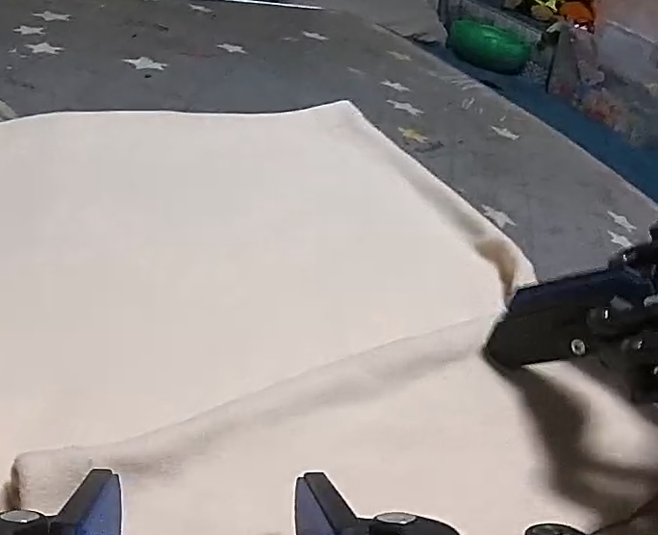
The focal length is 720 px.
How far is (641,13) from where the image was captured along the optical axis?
2094 millimetres

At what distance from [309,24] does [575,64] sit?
1.609 meters

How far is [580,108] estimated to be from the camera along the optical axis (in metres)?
2.049

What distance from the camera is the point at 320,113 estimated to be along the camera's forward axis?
0.418m

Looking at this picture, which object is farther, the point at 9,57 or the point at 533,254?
the point at 9,57

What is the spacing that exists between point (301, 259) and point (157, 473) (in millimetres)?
136

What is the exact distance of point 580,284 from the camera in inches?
9.15

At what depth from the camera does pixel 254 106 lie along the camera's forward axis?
1.459 ft

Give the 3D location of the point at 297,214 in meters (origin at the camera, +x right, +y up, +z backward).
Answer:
(-0.014, 0.024, -0.321)

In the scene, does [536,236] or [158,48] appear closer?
[536,236]

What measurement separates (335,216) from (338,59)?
31.3cm

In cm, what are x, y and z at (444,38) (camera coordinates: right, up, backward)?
(39.7, 74.9, -226.6)

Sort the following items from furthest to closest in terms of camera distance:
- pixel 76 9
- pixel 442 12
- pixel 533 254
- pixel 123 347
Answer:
pixel 442 12
pixel 76 9
pixel 533 254
pixel 123 347

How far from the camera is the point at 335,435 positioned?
20.5 cm

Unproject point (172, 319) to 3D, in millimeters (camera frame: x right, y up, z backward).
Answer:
(-52, -17, -235)

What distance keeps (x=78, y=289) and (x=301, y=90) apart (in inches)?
11.72

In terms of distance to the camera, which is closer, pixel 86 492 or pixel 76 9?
pixel 86 492

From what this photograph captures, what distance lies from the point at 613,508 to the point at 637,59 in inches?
79.90

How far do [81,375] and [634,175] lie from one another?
174.6cm

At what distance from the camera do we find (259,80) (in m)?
0.491

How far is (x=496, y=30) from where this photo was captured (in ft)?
7.233

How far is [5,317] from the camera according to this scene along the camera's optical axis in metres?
0.209

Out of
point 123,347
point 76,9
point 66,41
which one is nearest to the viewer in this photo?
point 123,347
